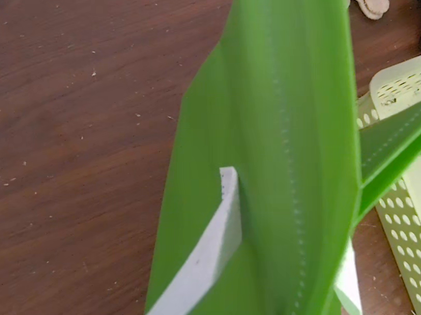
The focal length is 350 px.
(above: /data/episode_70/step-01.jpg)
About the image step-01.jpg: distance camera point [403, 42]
About 35.8 centimetres from the camera.
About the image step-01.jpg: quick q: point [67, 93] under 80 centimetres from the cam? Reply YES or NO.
YES.
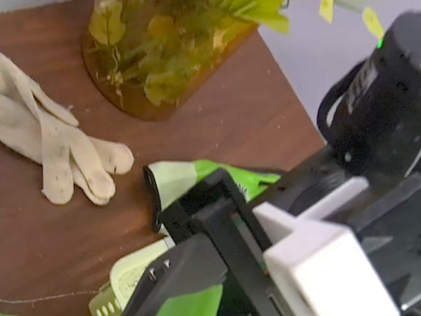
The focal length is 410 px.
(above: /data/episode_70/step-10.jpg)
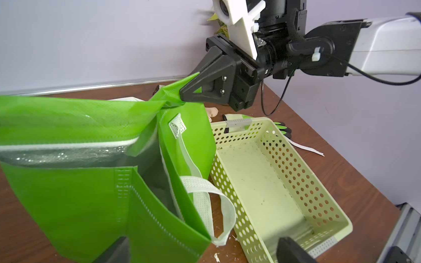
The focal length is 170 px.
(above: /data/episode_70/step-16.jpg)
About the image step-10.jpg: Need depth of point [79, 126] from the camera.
The camera is 45.1 centimetres from point [79, 126].
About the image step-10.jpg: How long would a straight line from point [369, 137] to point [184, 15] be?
Roughly 26.7 centimetres.
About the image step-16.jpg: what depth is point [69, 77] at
I'd say 45.9 centimetres.
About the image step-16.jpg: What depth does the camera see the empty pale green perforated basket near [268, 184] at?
Approximately 43.3 centimetres.
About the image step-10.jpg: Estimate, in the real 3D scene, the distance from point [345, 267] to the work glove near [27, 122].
About 36.0 centimetres.
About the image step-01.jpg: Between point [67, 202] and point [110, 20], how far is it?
About 16.3 centimetres, straight-line.
